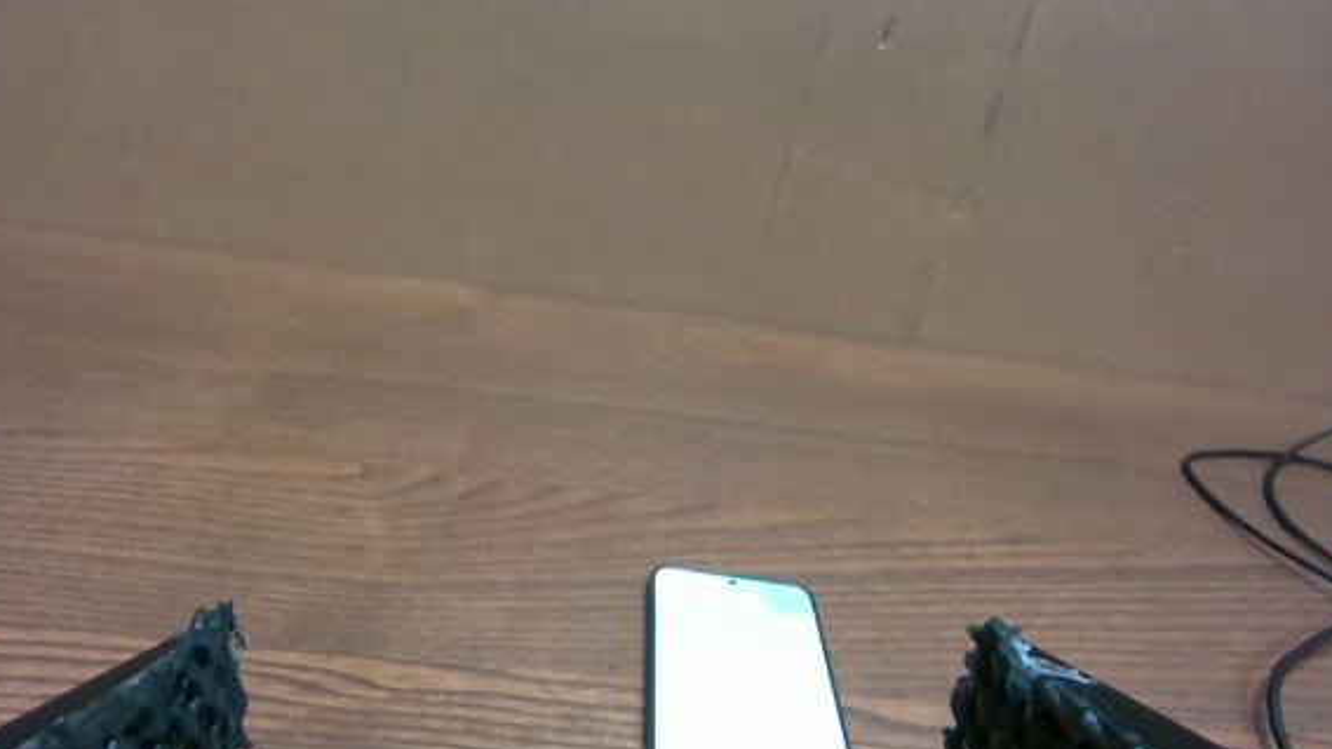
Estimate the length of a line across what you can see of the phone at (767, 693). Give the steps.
True size ≈ 7.7 cm
Edges: (649, 693), (837, 693)
Size in pixels = 837 - 649 = 188 px
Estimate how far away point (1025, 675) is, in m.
0.085
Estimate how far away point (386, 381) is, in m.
0.469
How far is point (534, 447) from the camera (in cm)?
43.0
